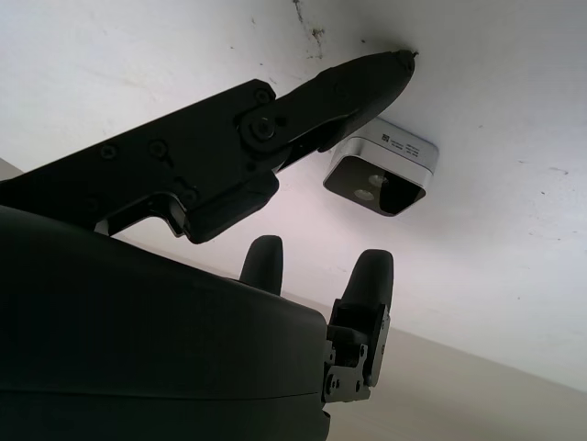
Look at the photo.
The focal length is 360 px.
**the depth at pixel <160, 24>, in millimetres?**
The camera is separated from pixel <160, 24> by 159 mm.

**Now find how far pixel <437, 185> is from pixel <160, 24>. Measure in millimetres.**
Measured point to point, pixel <160, 24> and pixel <437, 185> are 154 mm apart.

**Quick one: depth of pixel <514, 26>, in millimetres?**
Relative to the camera, pixel <514, 26> sits at a depth of 102 mm.

**Give me the direct distance from pixel <514, 26> to pixel <388, 208>. Measure in millimetres.**
The actual distance between pixel <514, 26> and pixel <388, 208> is close to 98 mm.

**How far away does pixel <388, 208> sit from the point where this was shot, in millimetres?**
The image puts pixel <388, 208> at a depth of 185 mm.

